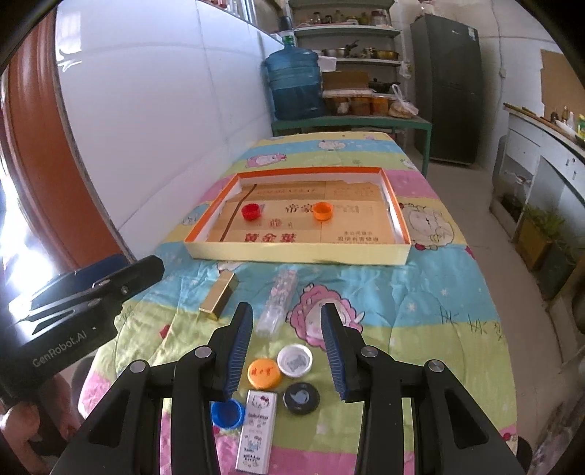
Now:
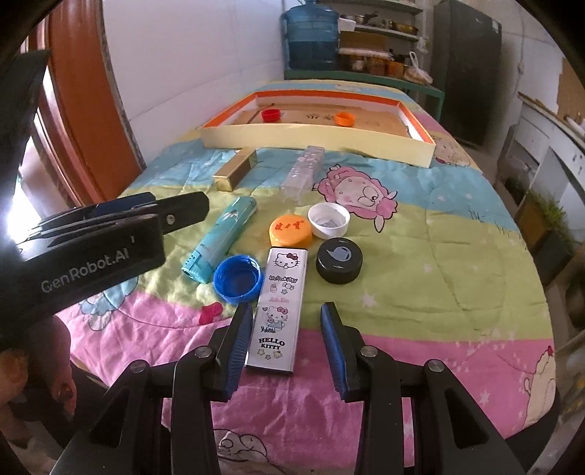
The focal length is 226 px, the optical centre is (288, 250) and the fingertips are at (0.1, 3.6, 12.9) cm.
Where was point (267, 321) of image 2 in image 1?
[248, 444]
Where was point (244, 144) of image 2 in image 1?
[226, 258]
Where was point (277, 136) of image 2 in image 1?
[255, 252]
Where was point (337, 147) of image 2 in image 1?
[312, 259]
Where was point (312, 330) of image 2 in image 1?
[280, 447]
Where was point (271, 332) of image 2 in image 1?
[251, 451]
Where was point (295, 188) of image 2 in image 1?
[268, 330]
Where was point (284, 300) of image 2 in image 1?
[259, 431]
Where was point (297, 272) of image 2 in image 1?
[268, 412]
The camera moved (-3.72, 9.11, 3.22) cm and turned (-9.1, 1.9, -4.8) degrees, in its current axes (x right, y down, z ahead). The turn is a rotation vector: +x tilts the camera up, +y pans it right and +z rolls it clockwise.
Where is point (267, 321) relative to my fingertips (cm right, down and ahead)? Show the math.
Match in image 1: (248, 444)
Lens distortion: too large to triangulate
Depth by eye ≈ 11.6 cm
Right of the camera ≈ -1.1 cm
Down from the camera ≈ 3.8 cm
Offset = (right, down, depth) - fingertips = (-1.1, 3.8, 11.6) - (0.1, 3.6, 12.9) = (-1.2, 0.2, -1.3) cm
Is that point where the fingertips would close? yes
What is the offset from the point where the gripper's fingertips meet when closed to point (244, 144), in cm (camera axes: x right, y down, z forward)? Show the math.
Match in image 1: (226, 258)
Lens distortion: too large to triangulate
Depth by eye ≈ 26.2 cm
Right of the camera ≈ -5.6 cm
Down from the camera ≈ -13.4 cm
Offset = (right, down, depth) - fingertips = (-5.6, -13.4, 26.2) - (0.1, 3.6, 12.9) = (-5.7, -17.0, 13.3) cm
Is that point where the fingertips would close? no
